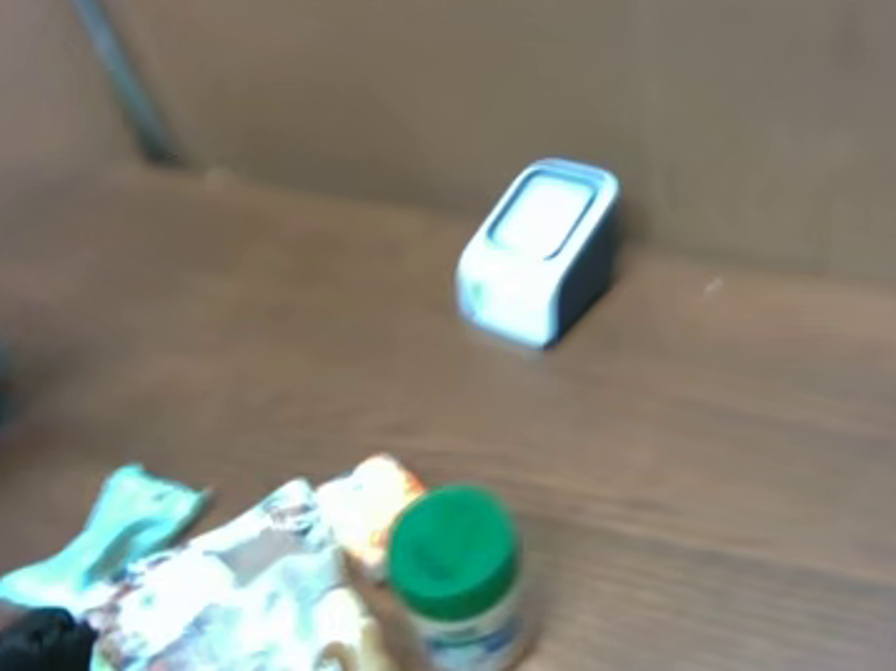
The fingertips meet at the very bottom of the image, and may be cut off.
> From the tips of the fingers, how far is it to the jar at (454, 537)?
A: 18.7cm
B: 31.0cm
B
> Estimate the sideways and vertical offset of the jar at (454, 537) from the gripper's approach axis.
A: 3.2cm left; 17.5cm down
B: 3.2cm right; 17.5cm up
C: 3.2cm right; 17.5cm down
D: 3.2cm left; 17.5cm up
A
